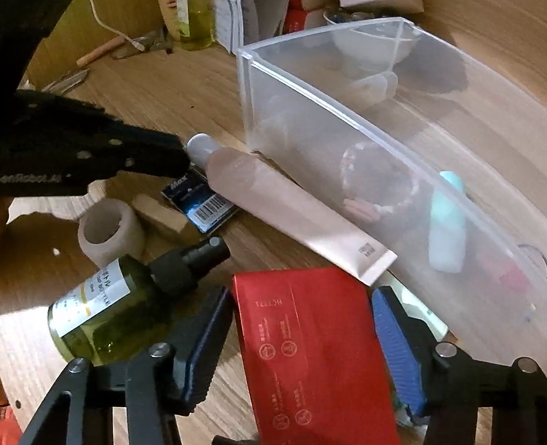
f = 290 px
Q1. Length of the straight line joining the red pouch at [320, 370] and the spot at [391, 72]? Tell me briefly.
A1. Somewhere around 25 cm.

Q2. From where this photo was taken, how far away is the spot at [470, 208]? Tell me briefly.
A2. Roughly 8 cm from the viewpoint.

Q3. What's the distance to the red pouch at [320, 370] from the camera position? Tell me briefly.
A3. The red pouch at [320, 370] sits about 10 cm away.

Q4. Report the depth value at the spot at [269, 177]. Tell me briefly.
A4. Depth: 16 cm.

